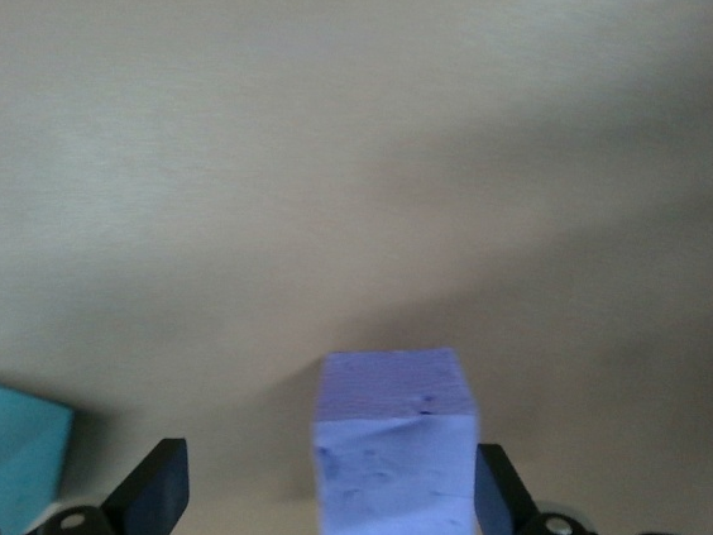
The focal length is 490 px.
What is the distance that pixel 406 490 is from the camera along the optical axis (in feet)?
0.586

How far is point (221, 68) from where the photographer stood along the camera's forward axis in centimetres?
20.3

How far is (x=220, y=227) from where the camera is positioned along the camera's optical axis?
21.8 centimetres

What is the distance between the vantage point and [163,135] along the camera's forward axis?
0.688 feet

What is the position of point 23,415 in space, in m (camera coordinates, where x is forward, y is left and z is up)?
(0.224, 0.154, -0.068)

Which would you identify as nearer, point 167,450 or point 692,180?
point 167,450

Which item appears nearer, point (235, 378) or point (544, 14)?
point (544, 14)

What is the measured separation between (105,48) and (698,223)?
0.861 ft

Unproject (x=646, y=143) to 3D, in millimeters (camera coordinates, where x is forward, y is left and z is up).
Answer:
(206, -123, 52)

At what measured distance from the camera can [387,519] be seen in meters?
0.182

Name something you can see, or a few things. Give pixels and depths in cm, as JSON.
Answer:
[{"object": "purple block", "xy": [395, 448], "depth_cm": 17.5}]

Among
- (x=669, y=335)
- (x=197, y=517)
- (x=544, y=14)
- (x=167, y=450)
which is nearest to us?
(x=167, y=450)

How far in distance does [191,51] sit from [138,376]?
14.9 cm

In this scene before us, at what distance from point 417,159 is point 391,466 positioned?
123 mm

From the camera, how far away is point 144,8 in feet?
0.653

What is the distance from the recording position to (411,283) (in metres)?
0.222

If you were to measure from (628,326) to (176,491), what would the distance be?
20.1 centimetres

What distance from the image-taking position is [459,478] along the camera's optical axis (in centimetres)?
17.7
